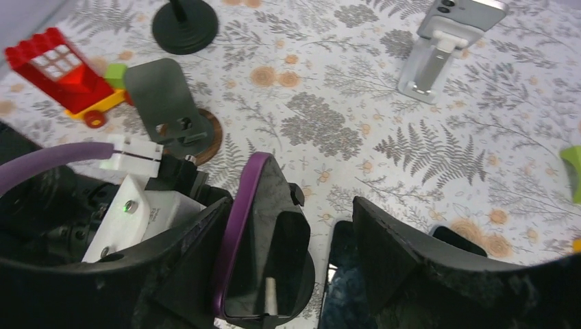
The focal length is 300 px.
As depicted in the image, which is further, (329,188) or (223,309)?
(329,188)

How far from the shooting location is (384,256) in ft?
0.322

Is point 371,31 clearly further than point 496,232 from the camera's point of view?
Yes

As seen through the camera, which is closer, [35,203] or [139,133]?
[35,203]

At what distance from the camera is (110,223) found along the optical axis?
0.125 m

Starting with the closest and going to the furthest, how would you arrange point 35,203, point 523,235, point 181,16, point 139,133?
point 35,203 → point 523,235 → point 139,133 → point 181,16

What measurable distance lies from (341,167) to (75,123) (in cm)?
40.5

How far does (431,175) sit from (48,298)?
43.2 centimetres

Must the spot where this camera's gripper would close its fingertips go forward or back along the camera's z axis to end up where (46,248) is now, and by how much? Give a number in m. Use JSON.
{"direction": "forward", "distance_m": 0.033}

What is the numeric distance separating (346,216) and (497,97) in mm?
305

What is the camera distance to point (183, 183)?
131 millimetres

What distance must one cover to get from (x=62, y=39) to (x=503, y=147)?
590 mm

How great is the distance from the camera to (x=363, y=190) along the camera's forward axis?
0.404 meters

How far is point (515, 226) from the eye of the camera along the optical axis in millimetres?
385

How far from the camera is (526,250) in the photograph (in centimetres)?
37.5

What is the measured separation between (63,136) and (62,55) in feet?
0.401

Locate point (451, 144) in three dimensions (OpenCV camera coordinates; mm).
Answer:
(228, -33, 425)

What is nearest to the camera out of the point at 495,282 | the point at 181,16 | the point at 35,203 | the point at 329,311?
the point at 495,282

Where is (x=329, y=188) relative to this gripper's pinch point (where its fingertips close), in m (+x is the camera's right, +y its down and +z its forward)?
(0.051, 0.009, 0.256)

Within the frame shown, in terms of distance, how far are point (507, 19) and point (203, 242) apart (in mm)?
630

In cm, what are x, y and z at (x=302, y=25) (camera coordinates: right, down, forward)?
(1.6, -24.2, 50.2)

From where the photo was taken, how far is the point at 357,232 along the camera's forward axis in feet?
0.444

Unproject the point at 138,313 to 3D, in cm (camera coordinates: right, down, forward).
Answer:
(-3.2, 3.1, 6.1)

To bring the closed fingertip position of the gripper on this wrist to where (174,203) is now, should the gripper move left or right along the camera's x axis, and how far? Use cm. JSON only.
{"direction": "left", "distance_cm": 4.7}

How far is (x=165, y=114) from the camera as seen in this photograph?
14.02 inches

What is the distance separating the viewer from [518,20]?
0.501m

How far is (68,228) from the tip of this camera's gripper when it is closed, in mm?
142
